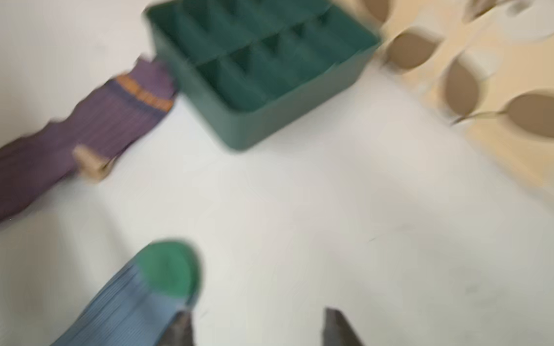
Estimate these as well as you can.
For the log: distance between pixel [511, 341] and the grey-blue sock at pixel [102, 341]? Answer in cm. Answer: 43.5
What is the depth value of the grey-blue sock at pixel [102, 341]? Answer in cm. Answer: 31.0
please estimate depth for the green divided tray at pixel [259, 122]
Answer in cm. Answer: 40.9
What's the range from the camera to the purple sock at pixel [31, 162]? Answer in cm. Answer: 36.7
